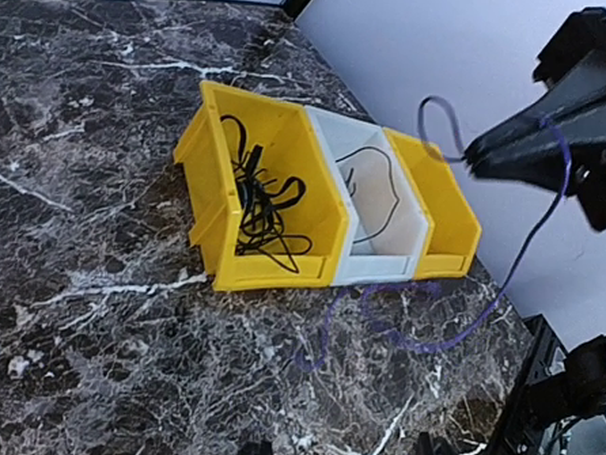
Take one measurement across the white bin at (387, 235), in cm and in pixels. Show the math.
Actual size ≈ 18.5 cm
Edge pixels: (361, 121), (387, 281)
Apparent size = √((387 − 361)² + (281 − 121)²) = 162 px
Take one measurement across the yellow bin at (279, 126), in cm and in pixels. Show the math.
Actual size ≈ 12.8 cm
Edge pixels: (190, 198), (327, 171)
Apparent size = √((327 − 190)² + (198 − 171)²) = 140 px
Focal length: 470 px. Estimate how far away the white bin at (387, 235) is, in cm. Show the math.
Depth = focal length × actual size ÷ apparent size = 470 × 18.5 ÷ 162 = 53.7 cm
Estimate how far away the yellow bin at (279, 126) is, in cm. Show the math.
Depth = focal length × actual size ÷ apparent size = 470 × 12.8 ÷ 140 = 43.0 cm
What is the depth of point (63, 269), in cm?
29.9
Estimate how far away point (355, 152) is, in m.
0.532
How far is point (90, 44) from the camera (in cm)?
43.2
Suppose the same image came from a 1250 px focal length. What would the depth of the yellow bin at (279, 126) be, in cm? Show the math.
Depth = focal length × actual size ÷ apparent size = 1250 × 12.8 ÷ 140 = 114.3 cm
